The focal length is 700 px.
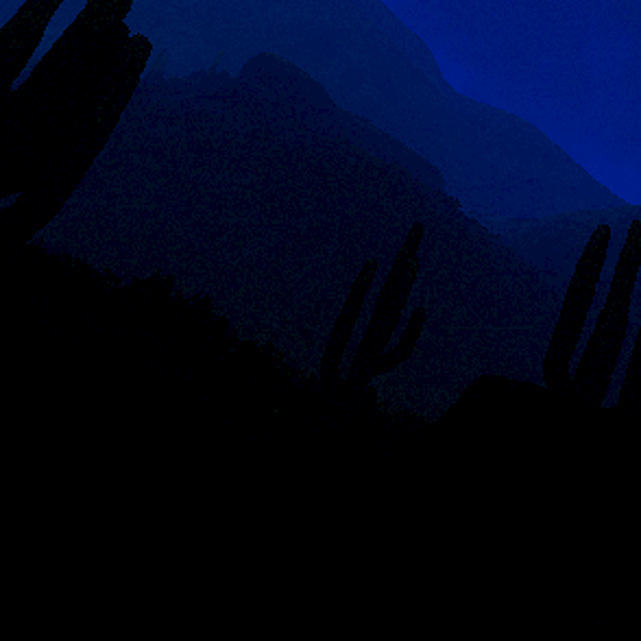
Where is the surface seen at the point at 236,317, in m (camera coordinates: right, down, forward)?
(-3.03, -0.18, 27.93)

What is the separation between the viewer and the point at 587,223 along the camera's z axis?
5381 cm

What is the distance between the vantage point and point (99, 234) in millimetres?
31090

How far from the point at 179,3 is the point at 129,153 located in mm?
49461

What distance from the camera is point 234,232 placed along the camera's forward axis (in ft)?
108

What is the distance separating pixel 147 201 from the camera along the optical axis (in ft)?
111

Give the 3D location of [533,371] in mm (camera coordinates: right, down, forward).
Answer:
(10361, 2638, 33643)

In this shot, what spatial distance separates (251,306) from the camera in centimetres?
2877

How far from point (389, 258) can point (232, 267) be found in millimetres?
7280

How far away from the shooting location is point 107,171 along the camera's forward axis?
35331mm

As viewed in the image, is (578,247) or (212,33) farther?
(212,33)

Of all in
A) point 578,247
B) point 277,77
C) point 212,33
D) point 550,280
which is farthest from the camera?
point 212,33

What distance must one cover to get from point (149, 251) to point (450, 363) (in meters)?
13.5

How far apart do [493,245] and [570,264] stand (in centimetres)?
1181

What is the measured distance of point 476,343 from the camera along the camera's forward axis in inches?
1289

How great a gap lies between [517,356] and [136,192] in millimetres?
19616

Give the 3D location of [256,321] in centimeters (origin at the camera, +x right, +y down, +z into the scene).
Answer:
(-231, -1, 2783)

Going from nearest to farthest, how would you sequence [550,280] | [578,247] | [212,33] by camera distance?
[550,280], [578,247], [212,33]

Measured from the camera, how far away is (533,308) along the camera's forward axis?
122ft

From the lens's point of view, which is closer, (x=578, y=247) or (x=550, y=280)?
(x=550, y=280)

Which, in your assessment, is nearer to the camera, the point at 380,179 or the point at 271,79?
the point at 380,179

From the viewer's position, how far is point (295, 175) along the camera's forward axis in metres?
35.7

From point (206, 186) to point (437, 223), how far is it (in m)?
11.6
